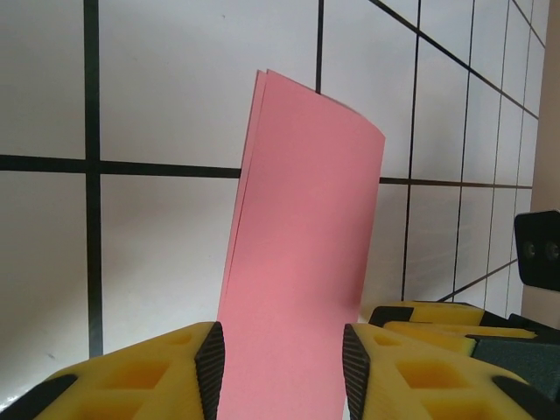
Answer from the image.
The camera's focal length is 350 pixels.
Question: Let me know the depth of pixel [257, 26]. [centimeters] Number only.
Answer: 13.8

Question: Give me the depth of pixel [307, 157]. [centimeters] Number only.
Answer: 16.4

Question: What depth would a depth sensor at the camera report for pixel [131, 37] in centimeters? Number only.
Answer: 10.6

